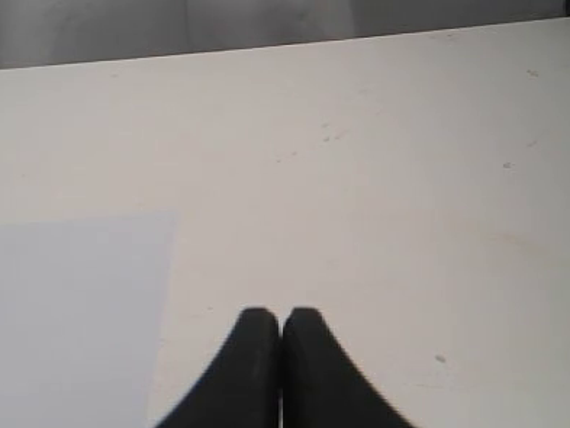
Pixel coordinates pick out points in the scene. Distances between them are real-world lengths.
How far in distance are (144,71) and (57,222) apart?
0.222 metres

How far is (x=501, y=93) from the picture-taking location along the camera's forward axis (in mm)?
556

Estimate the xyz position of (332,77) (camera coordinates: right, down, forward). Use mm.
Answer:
(40, -114, 598)

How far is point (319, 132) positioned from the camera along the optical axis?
528 mm

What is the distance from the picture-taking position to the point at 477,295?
1.252ft

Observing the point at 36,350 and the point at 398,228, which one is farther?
the point at 398,228

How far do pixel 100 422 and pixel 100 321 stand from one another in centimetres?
6.7

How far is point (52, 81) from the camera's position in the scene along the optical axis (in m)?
0.632

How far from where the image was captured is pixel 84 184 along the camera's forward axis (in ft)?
1.617

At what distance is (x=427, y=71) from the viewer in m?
0.596

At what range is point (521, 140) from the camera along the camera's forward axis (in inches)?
19.70

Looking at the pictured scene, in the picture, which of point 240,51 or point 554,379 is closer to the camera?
point 554,379

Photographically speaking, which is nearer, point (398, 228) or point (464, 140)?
point (398, 228)

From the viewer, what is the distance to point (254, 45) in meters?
0.754

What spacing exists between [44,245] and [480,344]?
0.862ft

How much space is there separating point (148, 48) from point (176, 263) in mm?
407

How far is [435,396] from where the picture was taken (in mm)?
331

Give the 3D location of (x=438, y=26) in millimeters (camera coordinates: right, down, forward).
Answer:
(171, -209, 799)

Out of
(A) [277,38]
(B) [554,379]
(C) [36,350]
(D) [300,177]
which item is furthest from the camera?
(A) [277,38]

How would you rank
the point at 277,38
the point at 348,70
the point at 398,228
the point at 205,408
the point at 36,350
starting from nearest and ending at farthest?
the point at 205,408 → the point at 36,350 → the point at 398,228 → the point at 348,70 → the point at 277,38

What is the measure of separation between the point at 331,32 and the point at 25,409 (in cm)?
53.8

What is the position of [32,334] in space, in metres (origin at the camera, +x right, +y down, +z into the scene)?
(-0.134, 0.064, 0.380)

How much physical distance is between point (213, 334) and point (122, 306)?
0.189ft
